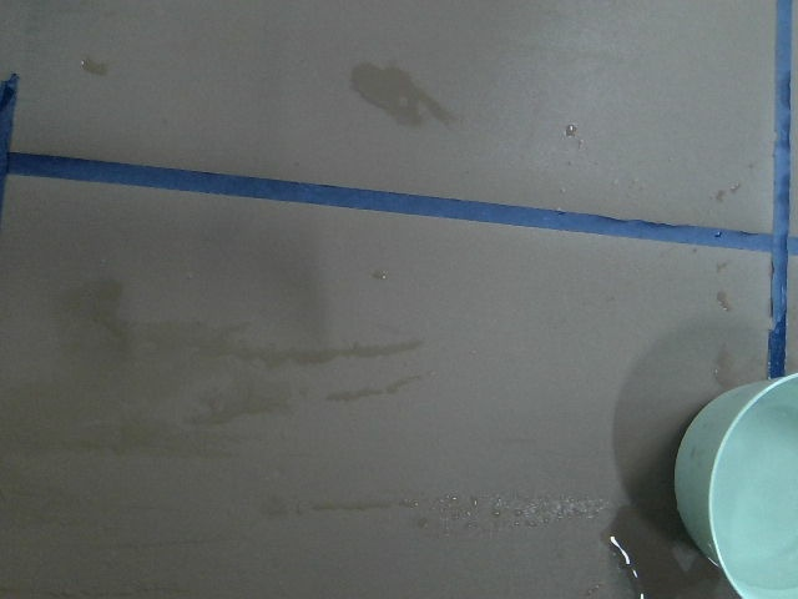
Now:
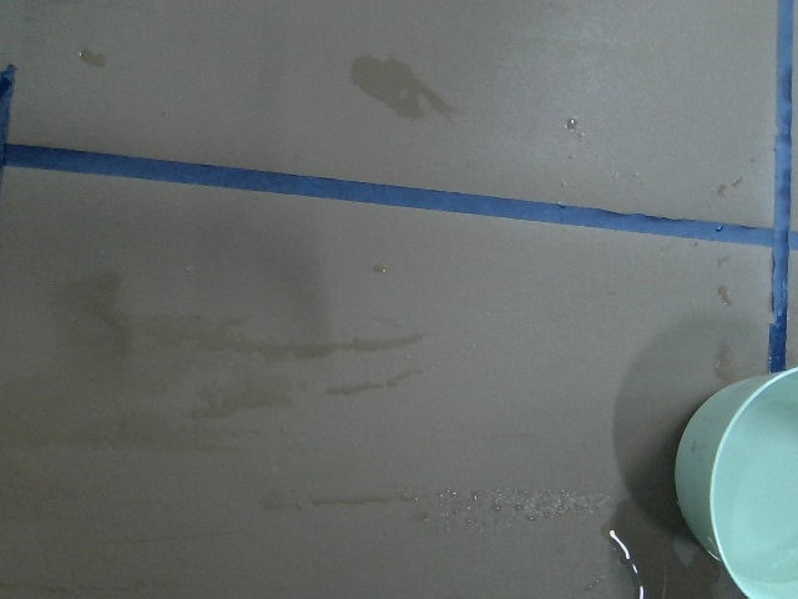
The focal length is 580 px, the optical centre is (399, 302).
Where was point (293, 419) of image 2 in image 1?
[294, 425]
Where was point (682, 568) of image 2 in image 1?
[682, 573]
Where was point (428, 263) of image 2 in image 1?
[428, 270]
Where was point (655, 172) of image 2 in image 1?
[654, 179]
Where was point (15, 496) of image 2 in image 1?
[18, 501]
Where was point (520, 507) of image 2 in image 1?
[520, 512]
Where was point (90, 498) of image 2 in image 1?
[92, 504]
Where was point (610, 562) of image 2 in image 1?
[609, 567]
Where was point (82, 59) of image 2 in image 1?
[85, 68]
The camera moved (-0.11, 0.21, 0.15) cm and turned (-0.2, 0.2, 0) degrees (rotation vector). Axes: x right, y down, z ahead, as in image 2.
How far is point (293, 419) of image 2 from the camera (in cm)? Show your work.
Same point in image 1: (294, 425)
Lens distortion: small
Corrected for the turn = (294, 425) rotated by (0.2, -0.2, 0) degrees = (292, 423)
Shift in y = 423 - 419 = 4 px, too small to triangulate
Depth ~ 27.1 cm
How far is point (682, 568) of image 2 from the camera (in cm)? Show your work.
Same point in image 1: (682, 573)
Lens distortion: small
Corrected for the turn = (682, 573) rotated by (0.2, -0.2, 0) degrees = (679, 570)
Shift in x = 679 - 682 = -3 px, too small to triangulate
Depth ~ 29.8 cm
